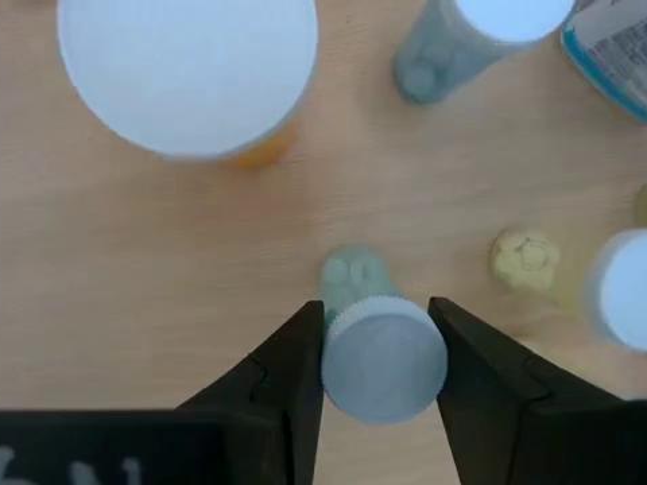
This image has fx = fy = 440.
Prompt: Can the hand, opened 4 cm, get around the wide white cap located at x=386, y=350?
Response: yes

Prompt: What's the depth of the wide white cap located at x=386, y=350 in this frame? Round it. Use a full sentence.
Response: The wide white cap located at x=386, y=350 sits 8 cm from the camera.

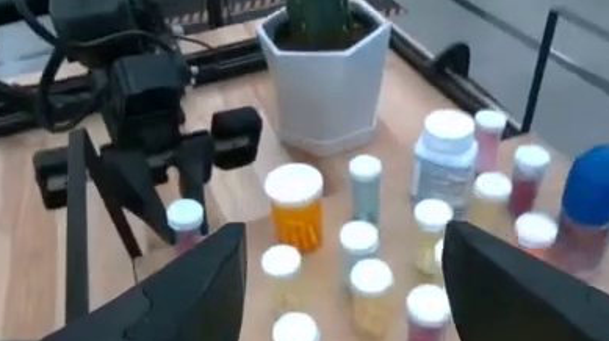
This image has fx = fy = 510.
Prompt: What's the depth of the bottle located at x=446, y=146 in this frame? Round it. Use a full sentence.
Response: The bottle located at x=446, y=146 sits 40 cm from the camera.

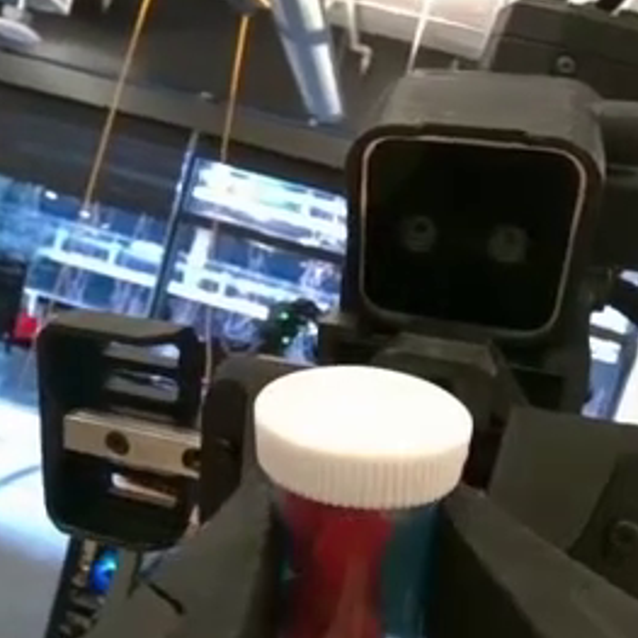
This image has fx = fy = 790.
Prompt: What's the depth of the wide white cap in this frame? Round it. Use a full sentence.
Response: The wide white cap sits 9 cm from the camera.

